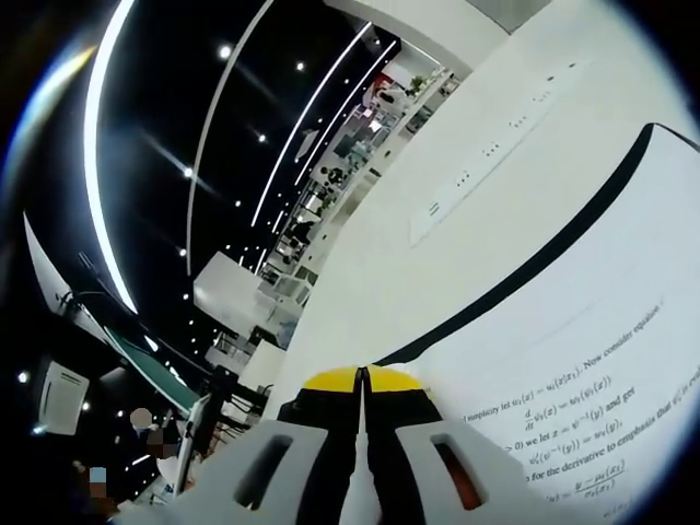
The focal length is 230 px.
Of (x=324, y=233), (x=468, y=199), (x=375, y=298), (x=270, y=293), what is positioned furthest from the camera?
(x=270, y=293)

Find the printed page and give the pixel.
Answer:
(581, 406)

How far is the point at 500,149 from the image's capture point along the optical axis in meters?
0.141

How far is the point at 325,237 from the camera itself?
251.1 centimetres

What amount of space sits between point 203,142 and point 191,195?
2.699 ft

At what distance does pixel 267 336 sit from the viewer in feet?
13.018

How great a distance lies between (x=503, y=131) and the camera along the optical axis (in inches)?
5.78

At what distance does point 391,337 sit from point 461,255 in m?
0.070

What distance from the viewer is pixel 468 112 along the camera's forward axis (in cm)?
26.6

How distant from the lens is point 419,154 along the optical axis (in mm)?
397

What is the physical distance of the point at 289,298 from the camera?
3247 millimetres

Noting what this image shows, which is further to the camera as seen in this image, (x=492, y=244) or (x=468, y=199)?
(x=468, y=199)

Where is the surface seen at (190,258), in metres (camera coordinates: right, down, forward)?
(-3.174, -0.169, 3.524)

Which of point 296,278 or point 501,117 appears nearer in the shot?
point 501,117

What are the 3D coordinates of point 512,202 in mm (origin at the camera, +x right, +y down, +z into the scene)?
(86, -36, 106)

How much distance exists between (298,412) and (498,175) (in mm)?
176

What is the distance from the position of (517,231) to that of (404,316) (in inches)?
3.55

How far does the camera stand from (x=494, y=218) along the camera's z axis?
0.116 meters
